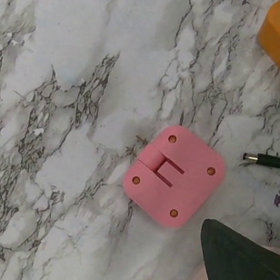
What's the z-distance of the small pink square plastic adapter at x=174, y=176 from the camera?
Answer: Depth: 10.1 in.
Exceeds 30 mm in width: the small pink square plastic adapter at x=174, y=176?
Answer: yes
